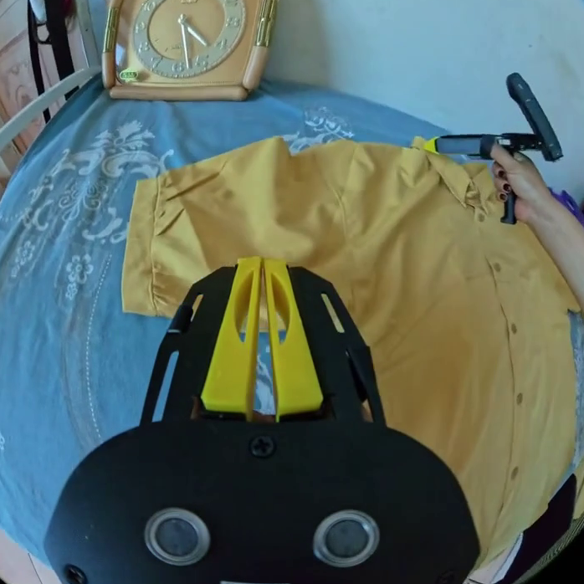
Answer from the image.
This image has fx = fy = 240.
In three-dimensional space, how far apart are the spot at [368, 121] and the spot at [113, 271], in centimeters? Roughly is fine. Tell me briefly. Just about 66 centimetres.
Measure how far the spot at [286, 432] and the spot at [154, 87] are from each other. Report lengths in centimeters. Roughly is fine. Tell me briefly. Approximately 72 centimetres.
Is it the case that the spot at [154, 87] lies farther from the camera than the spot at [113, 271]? yes
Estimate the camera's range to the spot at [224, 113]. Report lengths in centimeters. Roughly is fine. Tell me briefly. 41 centimetres, roughly.
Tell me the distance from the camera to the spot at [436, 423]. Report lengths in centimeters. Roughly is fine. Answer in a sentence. It's 23 centimetres away.
